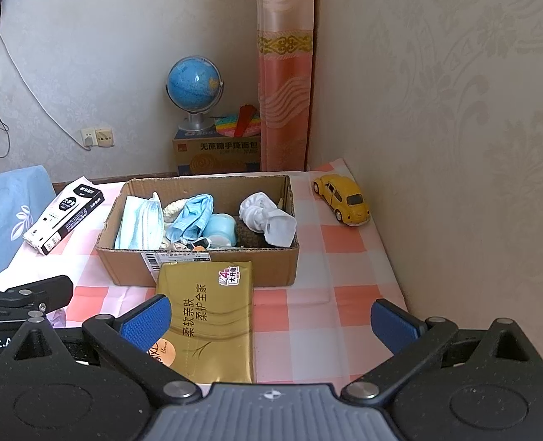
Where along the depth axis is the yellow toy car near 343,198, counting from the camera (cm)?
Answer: about 43.7 centimeters
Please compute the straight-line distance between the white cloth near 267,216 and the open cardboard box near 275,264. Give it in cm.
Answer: about 5.3 centimeters
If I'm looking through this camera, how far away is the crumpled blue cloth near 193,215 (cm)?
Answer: about 37.7 centimeters
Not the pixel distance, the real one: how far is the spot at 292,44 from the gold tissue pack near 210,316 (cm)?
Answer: about 75.2 centimeters
